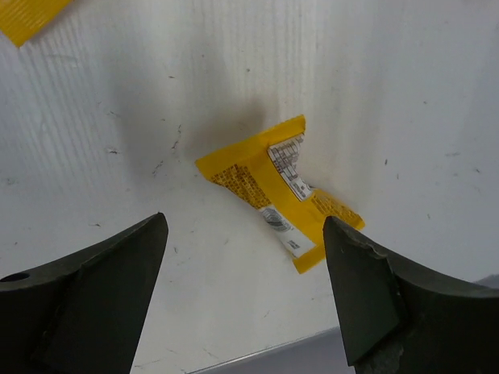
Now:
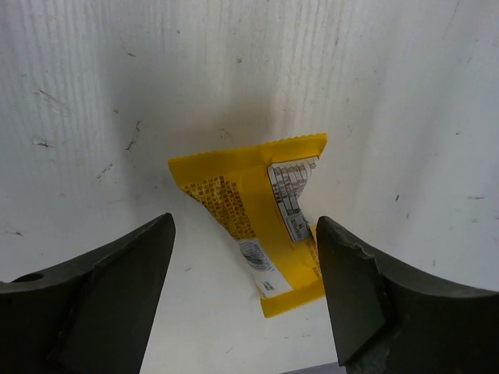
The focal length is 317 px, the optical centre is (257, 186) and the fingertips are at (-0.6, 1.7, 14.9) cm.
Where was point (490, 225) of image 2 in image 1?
[470, 177]
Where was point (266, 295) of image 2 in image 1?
[295, 255]
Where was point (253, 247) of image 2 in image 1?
[272, 212]
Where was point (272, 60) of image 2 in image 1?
[271, 66]
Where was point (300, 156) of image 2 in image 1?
[289, 136]
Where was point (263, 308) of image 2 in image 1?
[296, 266]
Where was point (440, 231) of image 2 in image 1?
[428, 187]
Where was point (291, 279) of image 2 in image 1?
[310, 235]
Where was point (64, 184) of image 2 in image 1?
[128, 181]
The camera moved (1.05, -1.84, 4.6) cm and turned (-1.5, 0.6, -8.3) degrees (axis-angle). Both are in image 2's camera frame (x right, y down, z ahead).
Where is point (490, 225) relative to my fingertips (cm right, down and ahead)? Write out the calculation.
Same point in image 1: (470, 177)
Lens distortion: small
Corrected for the turn = (470, 177) rotated by (1.5, -0.6, 8.3) degrees = (465, 199)
Shift in y = 199 - 225 = -26 px
Pixels from centre = 199 - 186 = 13 px
Depth = (focal length · move down - pixels from centre · move ahead) / shift = (317 · (-1.84) - 13 · 4.6) / (-26) = (-583.28 - 59.8) / (-26) = -643.08 / (-26) = 24.7 cm
Right of the camera ≈ 18.5 cm
Down from the camera ≈ 3.0 cm
From the fingertips = (right, down, depth) - fingertips = (18.5, 3.0, 24.7) - (-0.6, 1.7, 14.9) = (19.1, 1.3, 9.8) cm
Would closing now pinch that exact spot? no
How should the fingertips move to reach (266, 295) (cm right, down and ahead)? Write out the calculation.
Same point in image 1: (295, 255)
Lens distortion: small
Corrected for the turn = (295, 255) rotated by (1.5, -0.6, 8.3) degrees = (282, 251)
Shift in y = 251 - 295 = -44 px
Pixels from centre = 251 - 186 = 65 px
Depth = (focal length · move down - pixels from centre · move ahead) / shift = (317 · (-1.84) - 65 · 4.6) / (-44) = (-583.28 - 299) / (-44) = -882.28 / (-44) = 20.1 cm
Right of the camera = (x - centre x) · depth / focal length = (266 - 257) · 20.1 / 317 = 0.6 cm
Down from the camera = (y - centre y) · depth / focal length = (295 - 186) · 20.1 / 317 = 6.9 cm
From the fingertips = (right, down, depth) - fingertips = (0.6, 6.9, 20.1) - (-0.6, 1.7, 14.9) = (1.2, 5.2, 5.2) cm
Would closing now pinch that exact spot? no
